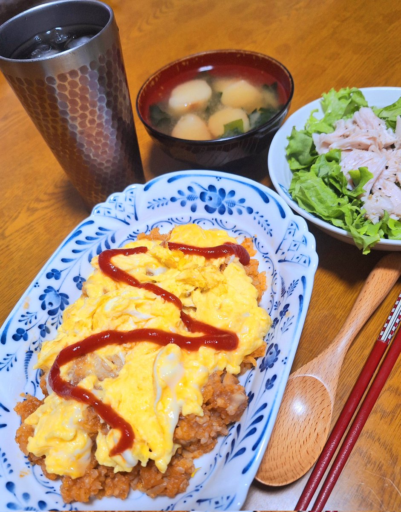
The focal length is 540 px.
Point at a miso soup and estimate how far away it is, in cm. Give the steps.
Pixel: (215, 102)
Opposite edges: (148, 112), (284, 93)
Size in the image = √((284 - 148)² + (112 - 93)²) = 137 px
Actual size ≈ 10.8 cm
Depth = focal length × actual size / size in the image = 540 × 10.8 / 137 = 42.6 cm
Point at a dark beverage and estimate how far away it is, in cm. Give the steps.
Pixel: (56, 41)
Opposite edges: (10, 56), (102, 27)
Size in the image = √((102 - 10)² + (56 - 27)²) = 96 px
Actual size ≈ 6.3 cm
Depth = focal length × actual size / size in the image = 540 × 6.3 / 96 = 35.4 cm
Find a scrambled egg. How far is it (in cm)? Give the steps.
Pixel: (146, 364)
Opposite edges: (50, 470), (234, 239)
Size in the image = √((234 - 50)² + (470 - 239)²) = 295 px
Actual size ≈ 16.7 cm
Depth = focal length × actual size / size in the image = 540 × 16.7 / 295 = 30.6 cm
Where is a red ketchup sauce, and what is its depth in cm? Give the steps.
Pixel: (142, 334)
Opposite edges: (79, 400), (228, 243)
Size in the image = √((228 - 79)² + (400 - 243)²) = 216 px
Actual size ≈ 12.3 cm
Depth = focal length × actual size / size in the image = 540 × 12.3 / 216 = 30.8 cm
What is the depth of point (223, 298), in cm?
31.9
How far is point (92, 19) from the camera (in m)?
0.351
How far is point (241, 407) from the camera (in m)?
0.292
